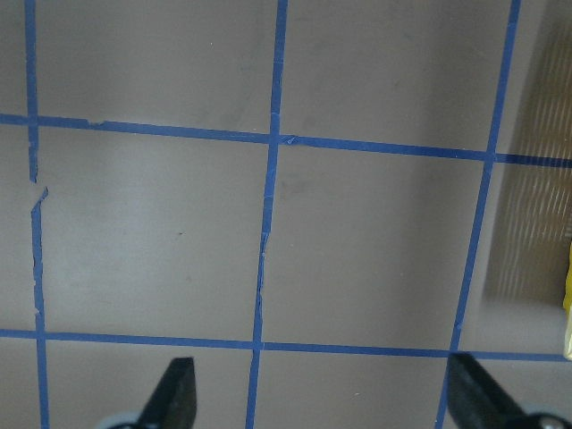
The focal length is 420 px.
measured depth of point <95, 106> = 42 centimeters.
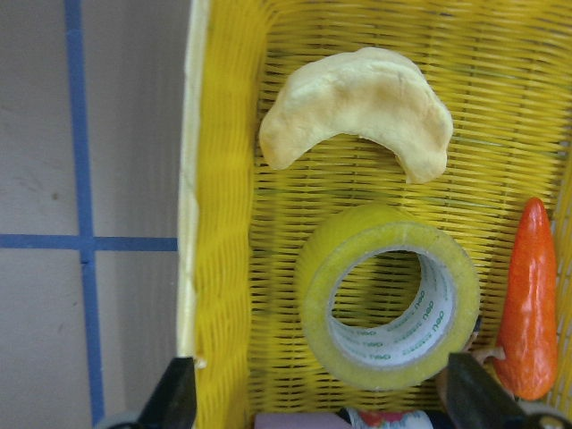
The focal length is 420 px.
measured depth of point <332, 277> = 25 centimeters.
